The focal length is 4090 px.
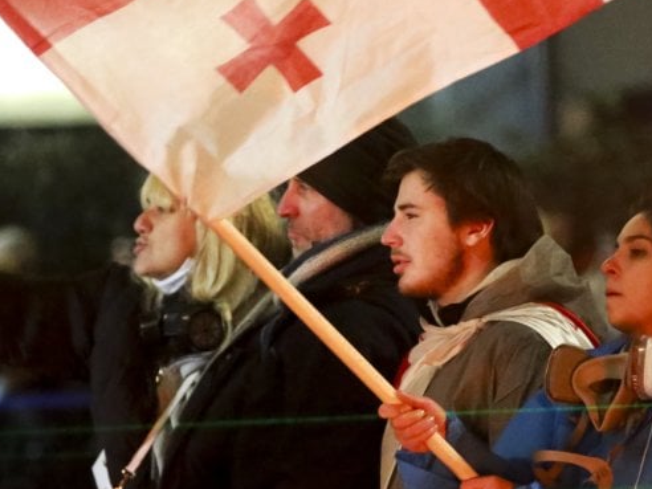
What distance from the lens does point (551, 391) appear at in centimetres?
605

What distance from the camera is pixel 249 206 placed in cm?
705

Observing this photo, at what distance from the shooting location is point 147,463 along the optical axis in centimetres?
730

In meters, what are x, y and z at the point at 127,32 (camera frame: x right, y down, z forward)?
(-0.27, -0.29, 5.55)

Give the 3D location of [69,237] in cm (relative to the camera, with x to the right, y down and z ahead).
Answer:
(-66, -2, 1064)

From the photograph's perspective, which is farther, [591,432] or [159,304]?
[159,304]

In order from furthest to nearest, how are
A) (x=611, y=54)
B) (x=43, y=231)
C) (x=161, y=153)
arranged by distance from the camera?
(x=43, y=231) → (x=611, y=54) → (x=161, y=153)

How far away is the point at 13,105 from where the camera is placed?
37.3 ft

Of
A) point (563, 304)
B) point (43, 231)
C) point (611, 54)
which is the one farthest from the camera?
point (43, 231)

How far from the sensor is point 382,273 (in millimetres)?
6958

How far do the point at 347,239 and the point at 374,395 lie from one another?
10.7 inches

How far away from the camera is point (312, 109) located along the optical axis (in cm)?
556

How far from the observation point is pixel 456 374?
626 cm

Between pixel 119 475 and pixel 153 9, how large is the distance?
2.00 m

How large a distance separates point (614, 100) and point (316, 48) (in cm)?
341

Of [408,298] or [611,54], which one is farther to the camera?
[611,54]

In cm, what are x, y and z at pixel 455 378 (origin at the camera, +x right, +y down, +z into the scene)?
(20, 20, 626)

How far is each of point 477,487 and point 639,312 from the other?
0.34 m

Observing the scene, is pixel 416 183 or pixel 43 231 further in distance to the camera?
pixel 43 231

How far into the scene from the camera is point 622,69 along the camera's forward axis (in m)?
8.94

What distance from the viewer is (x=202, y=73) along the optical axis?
552 cm

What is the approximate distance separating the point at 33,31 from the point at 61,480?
2.75 meters

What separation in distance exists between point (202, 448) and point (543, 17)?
1811 mm
